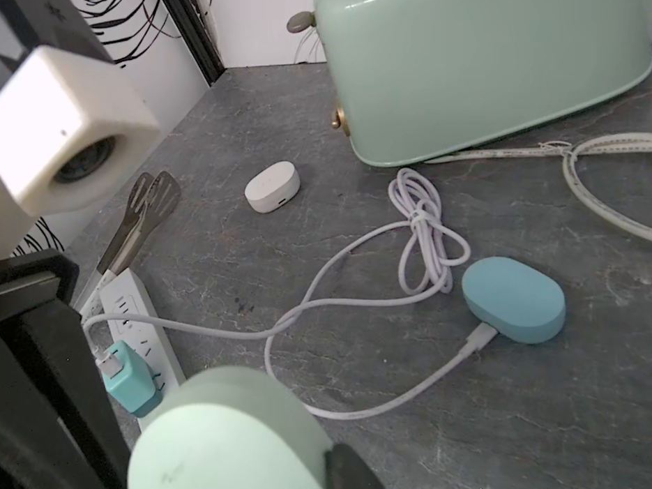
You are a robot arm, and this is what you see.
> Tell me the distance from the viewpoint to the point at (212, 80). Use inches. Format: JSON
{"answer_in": 30.9}
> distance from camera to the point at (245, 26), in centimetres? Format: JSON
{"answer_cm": 71.2}
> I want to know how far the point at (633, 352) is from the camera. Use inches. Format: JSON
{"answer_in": 12.4}
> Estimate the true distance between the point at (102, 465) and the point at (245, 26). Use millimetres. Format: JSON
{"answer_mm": 712}
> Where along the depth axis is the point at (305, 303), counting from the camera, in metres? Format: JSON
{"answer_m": 0.394}
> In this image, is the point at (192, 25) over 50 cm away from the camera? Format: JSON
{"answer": true}
